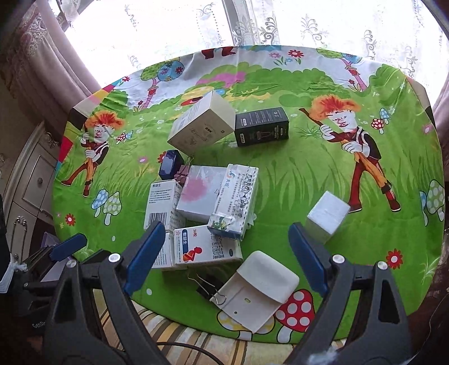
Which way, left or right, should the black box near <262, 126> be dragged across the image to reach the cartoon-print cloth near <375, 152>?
right
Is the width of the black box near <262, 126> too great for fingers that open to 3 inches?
no
